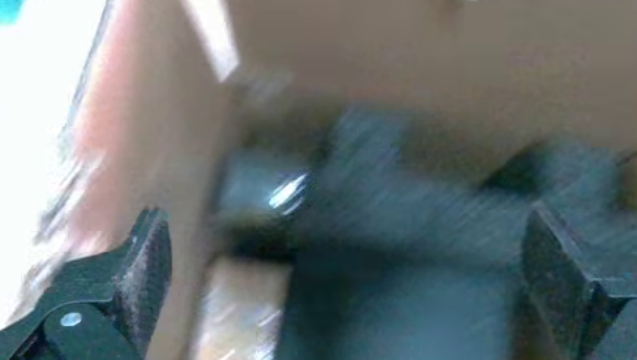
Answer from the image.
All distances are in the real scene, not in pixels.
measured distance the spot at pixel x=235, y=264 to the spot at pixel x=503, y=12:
23.1 cm
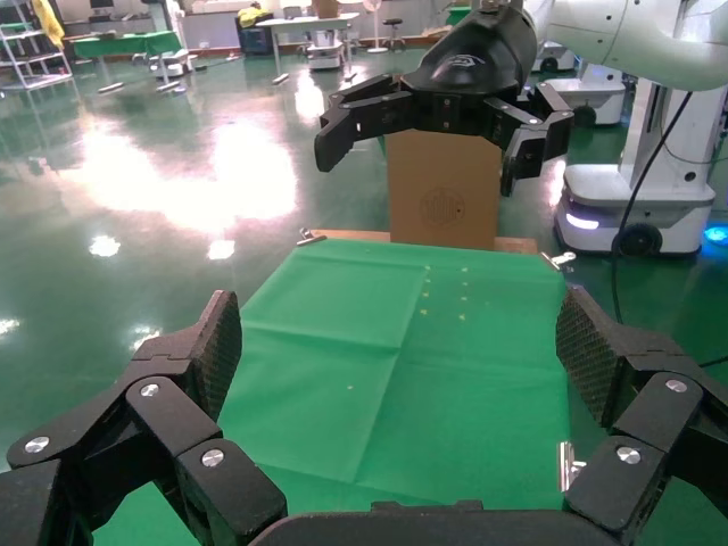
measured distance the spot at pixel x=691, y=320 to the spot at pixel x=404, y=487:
184.7 cm
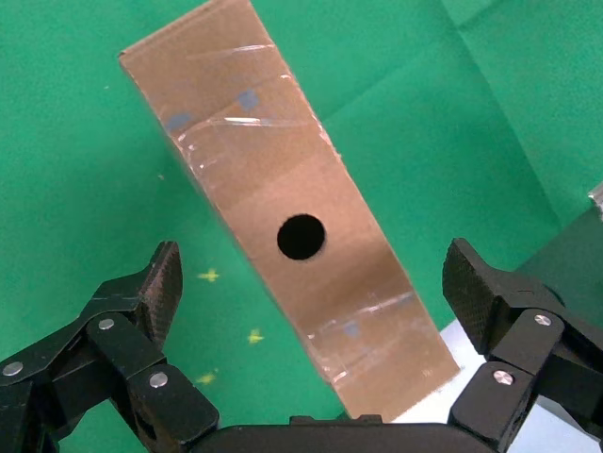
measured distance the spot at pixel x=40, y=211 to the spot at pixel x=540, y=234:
54.0 cm
